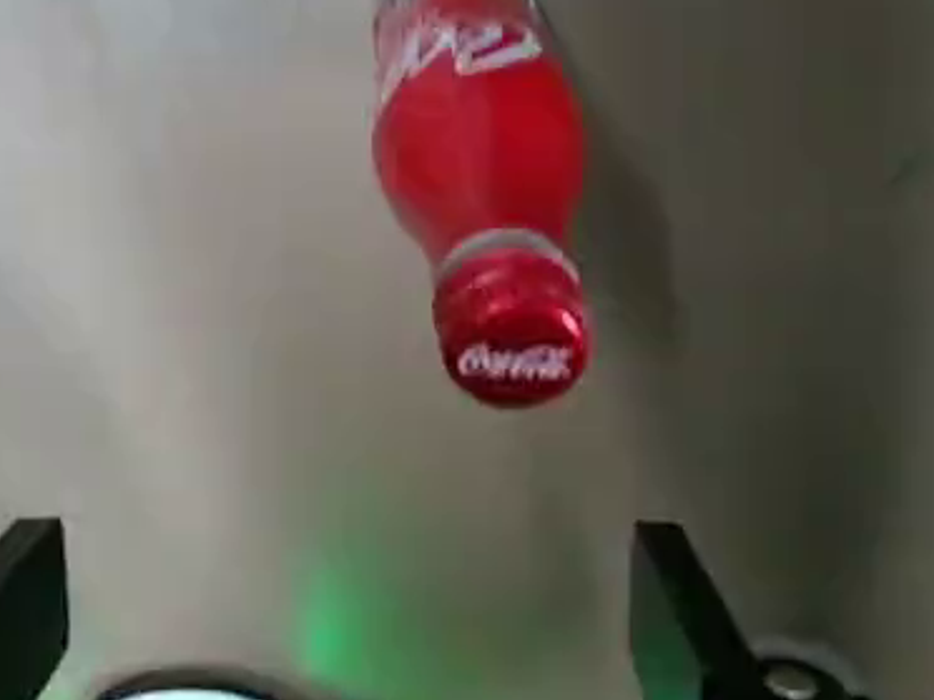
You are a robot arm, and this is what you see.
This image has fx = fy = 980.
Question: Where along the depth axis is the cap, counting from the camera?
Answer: 17.5 cm

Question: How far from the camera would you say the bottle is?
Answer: 21.6 cm

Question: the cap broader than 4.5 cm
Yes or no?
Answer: no

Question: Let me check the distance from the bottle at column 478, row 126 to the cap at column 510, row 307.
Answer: 5.5 cm

